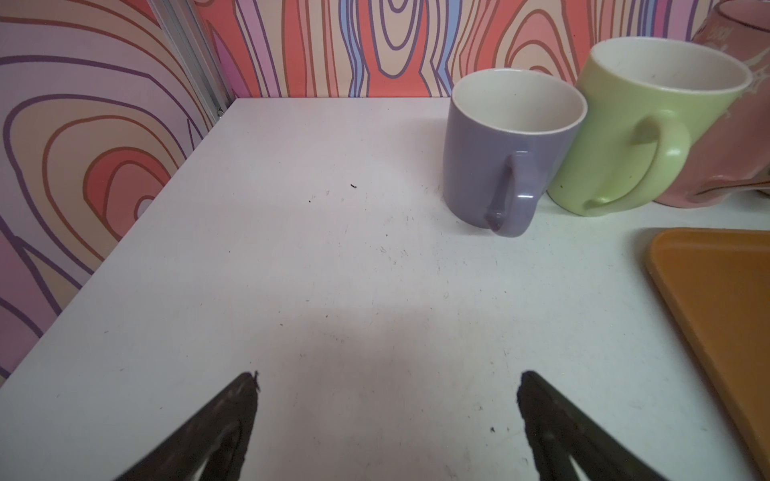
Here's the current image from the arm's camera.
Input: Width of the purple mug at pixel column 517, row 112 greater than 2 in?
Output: yes
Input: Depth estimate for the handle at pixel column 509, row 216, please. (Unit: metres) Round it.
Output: I'd say 0.16 m.
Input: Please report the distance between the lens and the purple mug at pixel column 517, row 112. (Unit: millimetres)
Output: Around 224 mm.
